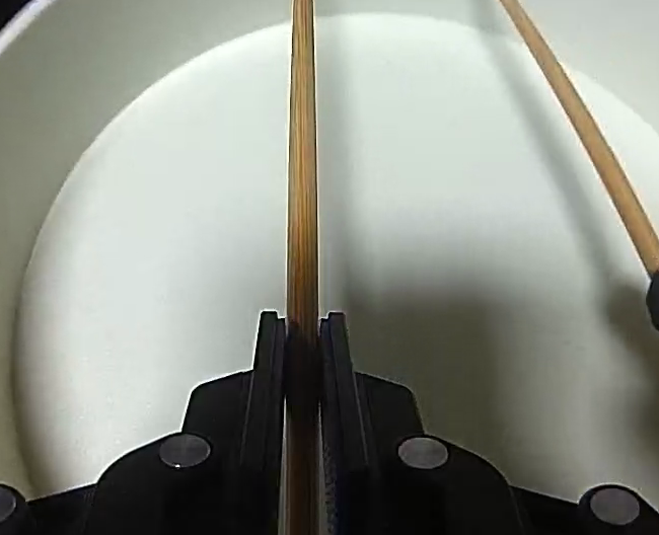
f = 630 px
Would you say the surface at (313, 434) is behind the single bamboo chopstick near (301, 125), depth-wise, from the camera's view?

no

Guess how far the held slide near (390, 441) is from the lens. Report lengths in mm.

not found

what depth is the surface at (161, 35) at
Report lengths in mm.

192 millimeters

